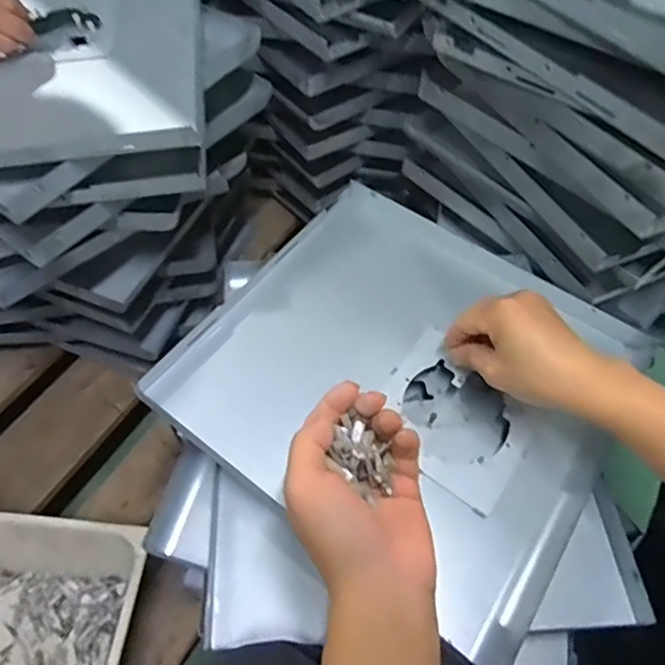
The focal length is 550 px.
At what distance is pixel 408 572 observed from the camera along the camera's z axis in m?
0.303

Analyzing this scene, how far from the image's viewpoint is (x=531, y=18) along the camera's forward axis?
470 millimetres

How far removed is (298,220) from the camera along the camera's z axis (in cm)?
93.5

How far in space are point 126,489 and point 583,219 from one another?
615mm

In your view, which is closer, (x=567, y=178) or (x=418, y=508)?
(x=418, y=508)

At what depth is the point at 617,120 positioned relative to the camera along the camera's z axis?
43.8 centimetres

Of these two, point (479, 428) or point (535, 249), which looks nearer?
point (479, 428)

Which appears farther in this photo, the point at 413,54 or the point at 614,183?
the point at 413,54

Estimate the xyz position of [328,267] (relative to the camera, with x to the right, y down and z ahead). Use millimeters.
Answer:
(-5, -70, 587)

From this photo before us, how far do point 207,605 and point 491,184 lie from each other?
0.500 metres

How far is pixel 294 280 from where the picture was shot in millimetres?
577

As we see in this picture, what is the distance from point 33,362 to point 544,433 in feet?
2.249

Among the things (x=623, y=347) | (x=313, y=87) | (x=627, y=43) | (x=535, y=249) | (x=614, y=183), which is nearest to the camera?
(x=627, y=43)

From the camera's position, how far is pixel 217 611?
42.6 centimetres

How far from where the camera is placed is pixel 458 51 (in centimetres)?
53.6

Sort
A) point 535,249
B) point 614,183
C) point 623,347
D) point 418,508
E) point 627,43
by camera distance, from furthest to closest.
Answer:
point 535,249, point 623,347, point 614,183, point 627,43, point 418,508

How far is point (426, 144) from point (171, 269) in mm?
352

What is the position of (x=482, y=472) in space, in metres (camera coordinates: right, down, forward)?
(0.125, 0.116, 0.470)

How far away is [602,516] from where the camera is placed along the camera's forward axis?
0.477m

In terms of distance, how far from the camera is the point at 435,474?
0.469 metres

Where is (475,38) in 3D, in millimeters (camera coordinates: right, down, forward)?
(139, -287, 522)

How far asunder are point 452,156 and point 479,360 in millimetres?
285

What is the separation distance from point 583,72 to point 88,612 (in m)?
0.717
